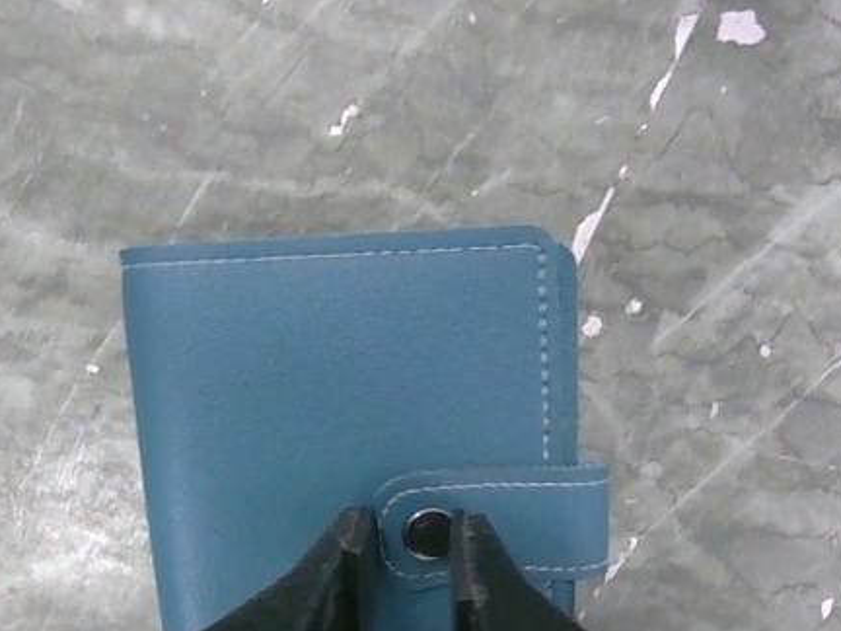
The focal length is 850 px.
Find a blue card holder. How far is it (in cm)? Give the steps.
Location: (355, 359)
Endpoints: (150, 530), (606, 480)
Size in pixels = sqrt((606 - 150)^2 + (530 - 480)^2) = 459 px
Actual size ≈ 8.2 cm
Distance from the camera = focal length * actual size / size in pixels = 850 * 8.2 / 459 = 15.2 cm
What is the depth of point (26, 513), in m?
0.155
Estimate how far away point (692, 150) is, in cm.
15.7
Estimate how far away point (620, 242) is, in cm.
15.9
